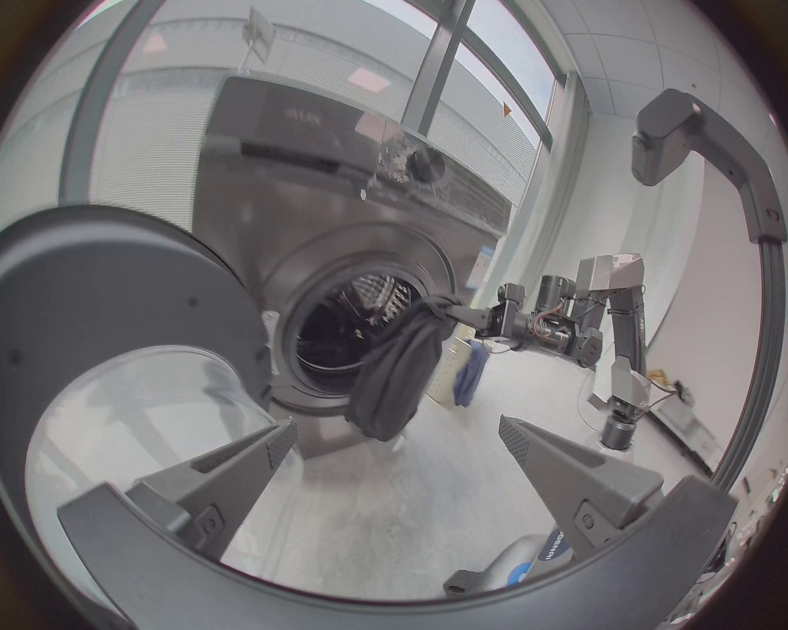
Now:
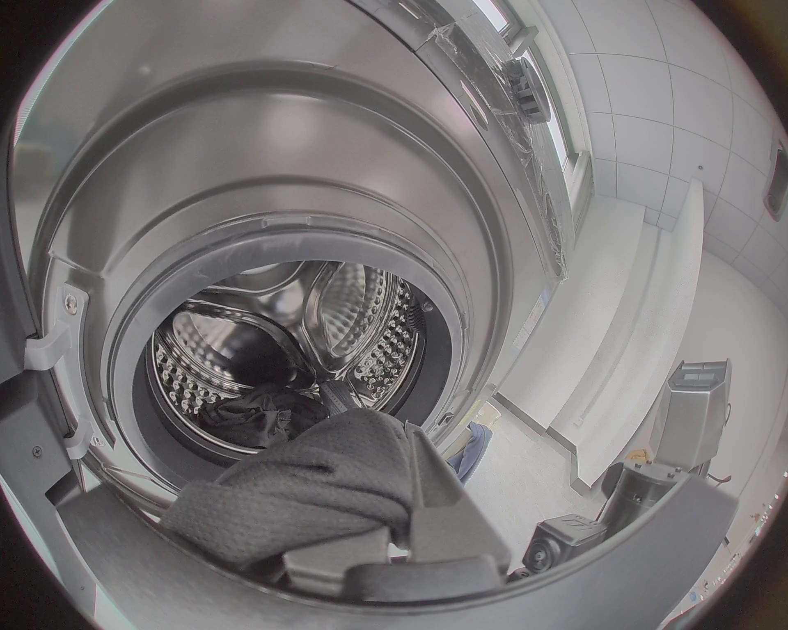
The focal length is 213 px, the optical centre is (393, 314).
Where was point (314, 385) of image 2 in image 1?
[356, 330]
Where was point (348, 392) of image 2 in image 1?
[380, 330]
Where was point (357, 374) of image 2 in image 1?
[385, 318]
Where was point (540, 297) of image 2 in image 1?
[480, 254]
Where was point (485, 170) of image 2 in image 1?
[409, 222]
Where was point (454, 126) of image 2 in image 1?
[388, 216]
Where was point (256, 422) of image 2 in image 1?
[331, 354]
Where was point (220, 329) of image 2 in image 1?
hidden
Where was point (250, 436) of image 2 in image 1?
[330, 361]
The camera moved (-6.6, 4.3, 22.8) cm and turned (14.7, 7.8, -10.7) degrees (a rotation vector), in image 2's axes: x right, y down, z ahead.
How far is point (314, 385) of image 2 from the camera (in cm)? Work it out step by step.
Match in image 1: (356, 330)
Lens distortion: small
Without the rotation = (356, 330) rotated by (-14.7, -7.8, 10.7) degrees = (315, 378)
Parallax in y = 378 − 385 = -7 px, too small to triangulate
Estimated depth ≈ 50.6 cm
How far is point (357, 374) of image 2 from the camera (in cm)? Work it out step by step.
Match in image 1: (385, 318)
Lens distortion: small
Without the rotation = (385, 318) rotated by (-14.7, -7.8, 10.7) degrees = (349, 370)
Parallax in x = 349 − 357 = -8 px, too small to triangulate
Estimated depth ≈ 51.9 cm
